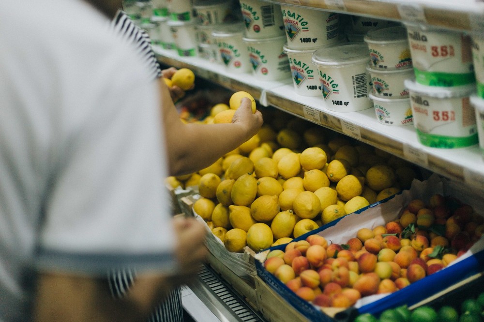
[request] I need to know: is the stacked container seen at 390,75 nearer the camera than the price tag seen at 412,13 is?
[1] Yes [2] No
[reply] 2
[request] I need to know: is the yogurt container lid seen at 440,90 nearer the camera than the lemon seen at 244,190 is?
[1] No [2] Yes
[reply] 2
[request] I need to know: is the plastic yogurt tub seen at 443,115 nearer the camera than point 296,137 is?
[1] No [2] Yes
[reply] 2
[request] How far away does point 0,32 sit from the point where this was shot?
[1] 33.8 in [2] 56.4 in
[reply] 1
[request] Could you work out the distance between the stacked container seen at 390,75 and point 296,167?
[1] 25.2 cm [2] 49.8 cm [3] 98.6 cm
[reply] 2
